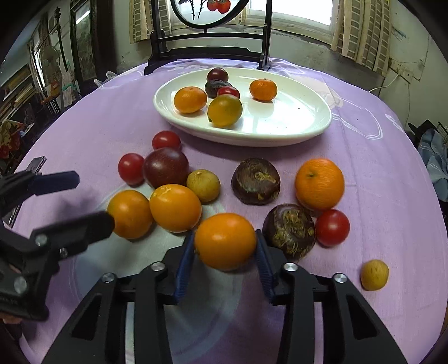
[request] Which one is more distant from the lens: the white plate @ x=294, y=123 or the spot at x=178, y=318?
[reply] The white plate @ x=294, y=123
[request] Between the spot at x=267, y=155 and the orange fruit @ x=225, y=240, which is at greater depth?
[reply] The spot at x=267, y=155
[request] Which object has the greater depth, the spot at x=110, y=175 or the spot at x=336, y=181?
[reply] The spot at x=110, y=175
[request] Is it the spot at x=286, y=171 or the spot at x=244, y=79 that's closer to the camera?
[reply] The spot at x=286, y=171
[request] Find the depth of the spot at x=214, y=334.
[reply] Approx. 3.4 inches
